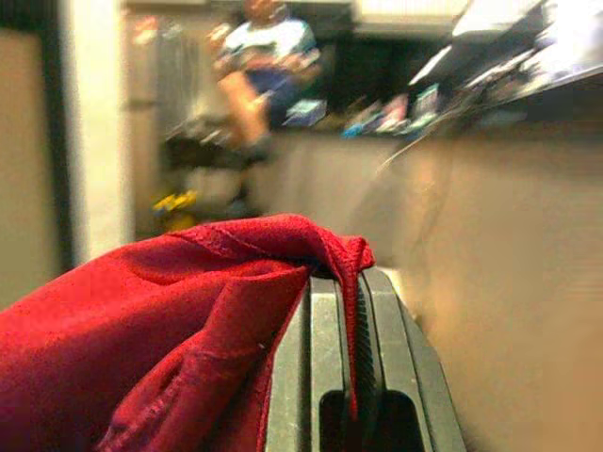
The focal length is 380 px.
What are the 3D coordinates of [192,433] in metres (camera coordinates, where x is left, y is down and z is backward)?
(0.023, 0.044, -0.079)

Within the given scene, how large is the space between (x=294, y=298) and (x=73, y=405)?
0.064 m

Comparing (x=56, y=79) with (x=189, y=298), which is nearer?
(x=189, y=298)

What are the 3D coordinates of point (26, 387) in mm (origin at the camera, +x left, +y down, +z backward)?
(72, 44, -100)

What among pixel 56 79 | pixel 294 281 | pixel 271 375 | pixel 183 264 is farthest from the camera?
pixel 56 79

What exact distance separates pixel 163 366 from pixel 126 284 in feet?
0.147

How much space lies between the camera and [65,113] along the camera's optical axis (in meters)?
0.948

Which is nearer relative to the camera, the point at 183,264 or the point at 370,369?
the point at 370,369

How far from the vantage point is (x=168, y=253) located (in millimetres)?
125

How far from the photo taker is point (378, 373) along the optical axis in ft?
0.229

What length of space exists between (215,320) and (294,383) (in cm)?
2.8

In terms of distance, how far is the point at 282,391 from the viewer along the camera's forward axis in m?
0.065

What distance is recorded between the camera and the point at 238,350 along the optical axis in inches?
3.27

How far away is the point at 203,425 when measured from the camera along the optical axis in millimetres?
79

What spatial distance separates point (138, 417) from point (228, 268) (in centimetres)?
4.5

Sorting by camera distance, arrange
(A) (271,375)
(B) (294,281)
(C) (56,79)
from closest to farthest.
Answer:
1. (A) (271,375)
2. (B) (294,281)
3. (C) (56,79)

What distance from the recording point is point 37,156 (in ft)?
3.009

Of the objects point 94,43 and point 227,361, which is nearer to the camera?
point 227,361

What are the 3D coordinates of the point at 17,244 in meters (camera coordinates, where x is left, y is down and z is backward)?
(0.677, 0.056, -0.905)

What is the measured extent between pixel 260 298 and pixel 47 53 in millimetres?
1090

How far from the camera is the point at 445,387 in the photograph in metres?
0.068

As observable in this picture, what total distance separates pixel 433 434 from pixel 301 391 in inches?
0.88

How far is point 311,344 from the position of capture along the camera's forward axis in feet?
0.235
